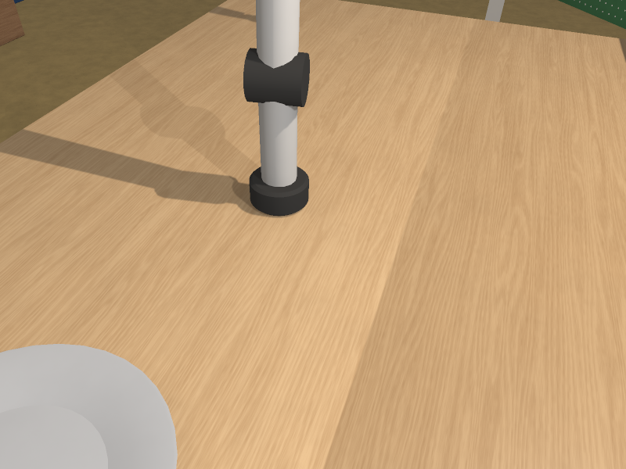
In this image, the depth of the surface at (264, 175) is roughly 0.625 metres.
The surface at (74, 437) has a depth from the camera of 0.412 metres.
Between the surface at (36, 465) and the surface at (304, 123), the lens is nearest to the surface at (36, 465).
